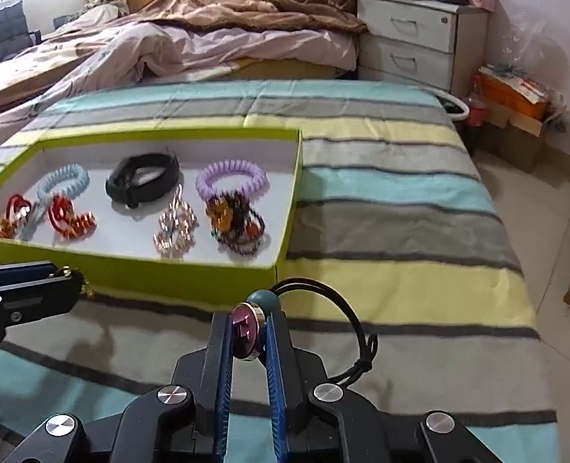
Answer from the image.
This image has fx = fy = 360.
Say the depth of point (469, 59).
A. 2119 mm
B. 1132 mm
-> B
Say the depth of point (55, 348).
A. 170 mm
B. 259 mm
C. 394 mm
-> A
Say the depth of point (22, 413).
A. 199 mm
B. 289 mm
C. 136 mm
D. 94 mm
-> C
